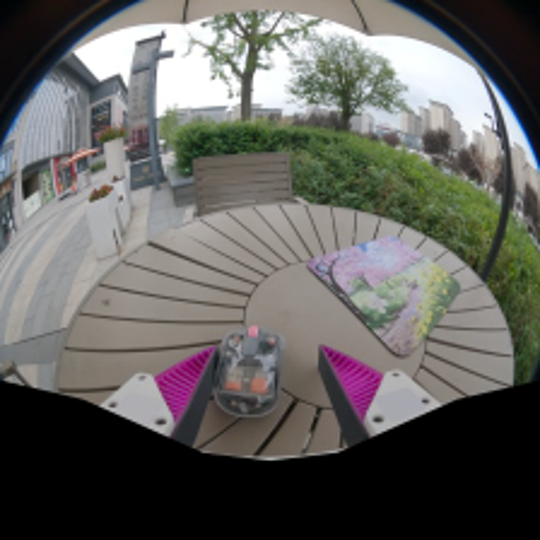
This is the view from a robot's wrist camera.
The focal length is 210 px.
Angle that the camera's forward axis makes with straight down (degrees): 53
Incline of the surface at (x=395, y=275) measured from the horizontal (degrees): 0
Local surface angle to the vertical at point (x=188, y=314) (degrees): 90
